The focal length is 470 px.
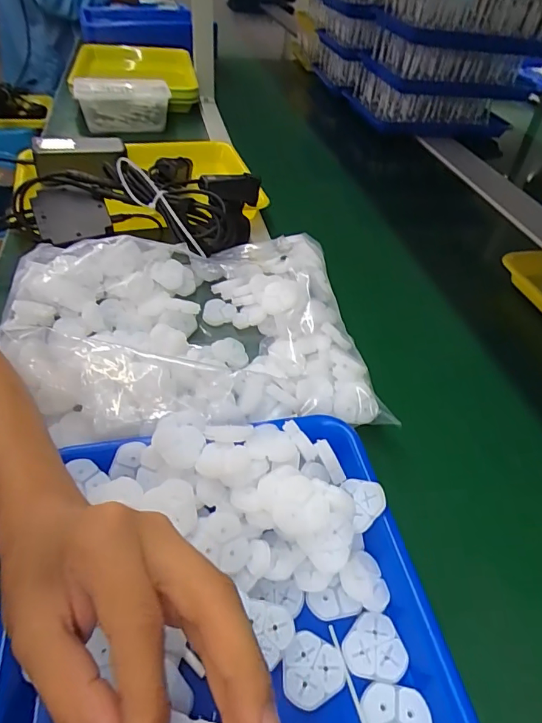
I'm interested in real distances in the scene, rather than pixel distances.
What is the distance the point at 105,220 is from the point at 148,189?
6.3 cm

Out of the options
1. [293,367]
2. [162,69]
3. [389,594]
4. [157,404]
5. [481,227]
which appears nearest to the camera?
[389,594]

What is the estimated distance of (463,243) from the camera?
1.158 meters

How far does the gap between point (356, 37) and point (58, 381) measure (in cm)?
111.9

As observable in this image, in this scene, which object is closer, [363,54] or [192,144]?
[192,144]

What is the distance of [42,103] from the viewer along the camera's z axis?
63.85 inches

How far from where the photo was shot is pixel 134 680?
14.8 centimetres

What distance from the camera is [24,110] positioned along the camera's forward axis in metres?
1.518

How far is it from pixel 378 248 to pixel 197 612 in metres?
1.175

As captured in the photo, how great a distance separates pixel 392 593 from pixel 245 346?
0.858 feet

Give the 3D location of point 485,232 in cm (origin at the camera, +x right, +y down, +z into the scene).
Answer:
(51.4, -31.0, 111.8)

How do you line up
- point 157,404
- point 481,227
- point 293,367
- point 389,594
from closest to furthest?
point 389,594
point 157,404
point 293,367
point 481,227

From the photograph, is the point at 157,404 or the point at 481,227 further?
the point at 481,227

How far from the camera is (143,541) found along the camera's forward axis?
18.5 centimetres

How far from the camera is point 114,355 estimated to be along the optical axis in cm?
37.3

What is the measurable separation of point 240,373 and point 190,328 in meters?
0.091

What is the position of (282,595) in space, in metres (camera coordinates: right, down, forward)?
(0.008, 0.149, 0.296)

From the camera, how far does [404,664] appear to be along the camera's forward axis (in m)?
0.275

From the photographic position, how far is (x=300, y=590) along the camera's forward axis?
29.7 centimetres

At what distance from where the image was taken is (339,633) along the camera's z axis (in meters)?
0.290

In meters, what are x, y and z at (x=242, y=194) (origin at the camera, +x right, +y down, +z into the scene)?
(-0.037, -0.216, 0.603)

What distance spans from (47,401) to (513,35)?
1.053 meters

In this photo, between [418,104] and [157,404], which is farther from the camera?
[418,104]
